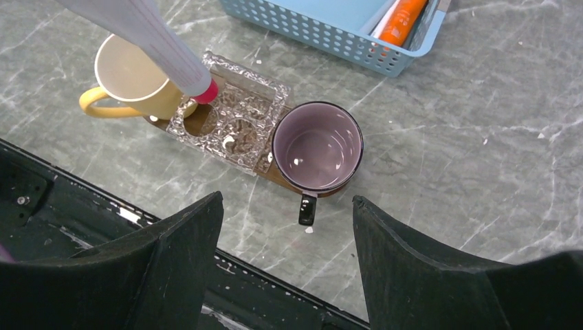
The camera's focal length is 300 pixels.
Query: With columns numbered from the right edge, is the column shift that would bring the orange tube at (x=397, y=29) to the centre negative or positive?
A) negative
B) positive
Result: B) positive
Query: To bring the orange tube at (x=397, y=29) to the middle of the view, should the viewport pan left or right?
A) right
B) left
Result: A) right
